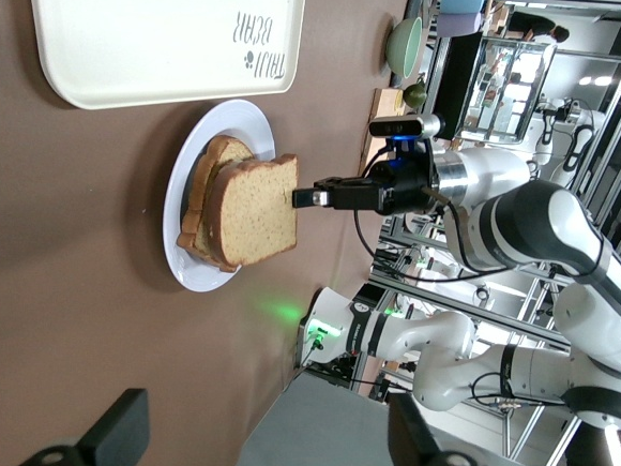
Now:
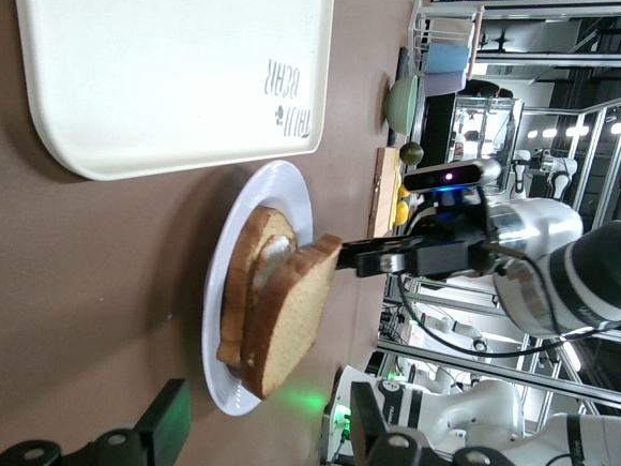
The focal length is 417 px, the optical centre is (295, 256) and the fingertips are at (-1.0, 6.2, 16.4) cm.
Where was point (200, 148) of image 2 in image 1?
[170, 86]
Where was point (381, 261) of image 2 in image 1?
[313, 196]
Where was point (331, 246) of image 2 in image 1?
[285, 160]
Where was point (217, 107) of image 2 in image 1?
[185, 55]
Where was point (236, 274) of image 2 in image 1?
[196, 186]
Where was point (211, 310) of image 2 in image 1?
[171, 206]
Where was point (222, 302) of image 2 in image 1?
[182, 203]
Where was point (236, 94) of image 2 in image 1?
[203, 43]
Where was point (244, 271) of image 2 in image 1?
[203, 184]
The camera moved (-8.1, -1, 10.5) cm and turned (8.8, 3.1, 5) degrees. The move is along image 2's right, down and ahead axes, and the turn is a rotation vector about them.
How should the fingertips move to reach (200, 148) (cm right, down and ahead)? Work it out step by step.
Same point in image 1: (170, 86)
Lens distortion: small
Corrected for the turn = (170, 86) rotated by (-8.8, -3.1, -5) degrees = (140, 166)
Parallax in x = 140 - 200 = -60 px
Pixels from centre = 140 - 295 = -155 px
Depth = (focal length * move right - pixels from centre * move ahead) / parallax = (417 * (-8.1) - (-155) * 10.5) / (-60) = (-3377.7 - (-1627.5)) / (-60) = -1750.2 / (-60) = 29.2 cm
Right of the camera = (x - centre x) * depth / focal length = (200 - 295) * 29.2 / 417 = -6.7 cm
Down from the camera = (y - centre y) * depth / focal length = (148 - 256) * 29.2 / 417 = -7.6 cm
Offset = (right, down, depth) - fingertips = (-6.7, -7.6, 29.2) - (-1.0, 6.2, 16.4) = (-5.7, -13.8, 12.8) cm
If I closed now, would that point be between the fingertips? no
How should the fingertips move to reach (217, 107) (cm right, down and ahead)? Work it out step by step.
Same point in image 1: (185, 55)
Lens distortion: small
Corrected for the turn = (185, 55) rotated by (-8.8, -3.1, -5) degrees = (154, 137)
Parallax in x = 154 - 217 = -63 px
Pixels from centre = 154 - 295 = -141 px
Depth = (focal length * move right - pixels from centre * move ahead) / parallax = (417 * (-8.1) - (-141) * 10.5) / (-63) = (-3377.7 - (-1480.5)) / (-63) = -1897.2 / (-63) = 30.1 cm
Right of the camera = (x - centre x) * depth / focal length = (217 - 295) * 30.1 / 417 = -5.6 cm
Down from the camera = (y - centre y) * depth / focal length = (107 - 256) * 30.1 / 417 = -10.8 cm
Offset = (right, down, depth) - fingertips = (-5.6, -10.8, 30.1) - (-1.0, 6.2, 16.4) = (-4.6, -17.0, 13.7) cm
If I closed now, would that point be between the fingertips? no
